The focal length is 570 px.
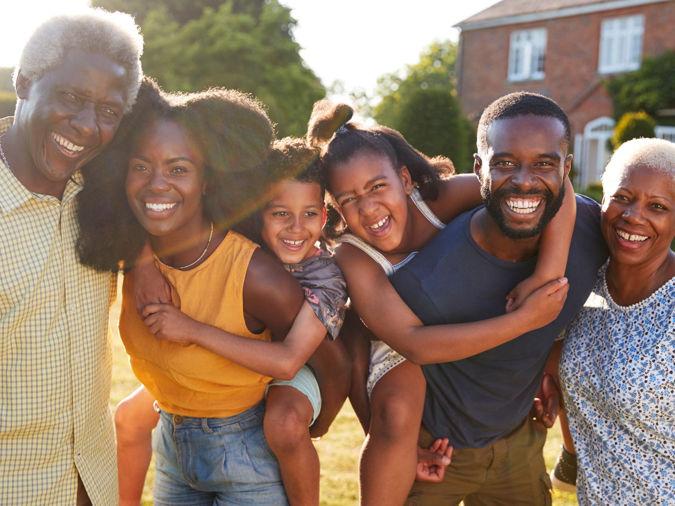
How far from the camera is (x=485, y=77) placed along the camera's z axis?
2424cm

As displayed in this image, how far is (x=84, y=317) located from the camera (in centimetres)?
235

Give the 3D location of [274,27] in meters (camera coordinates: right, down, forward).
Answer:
(-2.32, -8.26, 20.92)

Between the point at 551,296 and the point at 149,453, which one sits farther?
the point at 149,453

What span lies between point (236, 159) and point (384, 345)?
4.01ft

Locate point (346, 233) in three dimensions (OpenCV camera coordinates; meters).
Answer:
(0.05, -0.11, 3.08)

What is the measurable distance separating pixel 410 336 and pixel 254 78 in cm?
1772

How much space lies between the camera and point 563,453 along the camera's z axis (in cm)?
345

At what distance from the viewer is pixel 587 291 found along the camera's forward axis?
2816 millimetres

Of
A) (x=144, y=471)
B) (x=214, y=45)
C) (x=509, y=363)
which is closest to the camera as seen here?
(x=509, y=363)

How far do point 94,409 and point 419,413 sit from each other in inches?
59.6

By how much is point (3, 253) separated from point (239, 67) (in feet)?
59.8

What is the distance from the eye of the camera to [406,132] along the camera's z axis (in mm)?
14731

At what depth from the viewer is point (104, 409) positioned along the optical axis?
2565 millimetres

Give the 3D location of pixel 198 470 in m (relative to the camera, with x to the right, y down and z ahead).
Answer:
(-0.63, 0.99, 2.59)

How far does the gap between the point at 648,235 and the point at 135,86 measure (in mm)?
2346

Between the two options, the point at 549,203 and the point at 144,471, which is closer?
the point at 549,203

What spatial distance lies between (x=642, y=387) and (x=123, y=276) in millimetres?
2445

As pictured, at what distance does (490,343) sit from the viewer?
99.7 inches

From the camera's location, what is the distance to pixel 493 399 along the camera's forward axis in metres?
2.87

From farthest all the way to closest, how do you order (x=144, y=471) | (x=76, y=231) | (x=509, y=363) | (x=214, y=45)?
(x=214, y=45), (x=144, y=471), (x=509, y=363), (x=76, y=231)

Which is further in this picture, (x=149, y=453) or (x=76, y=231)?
(x=149, y=453)

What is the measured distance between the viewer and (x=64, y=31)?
7.22 feet
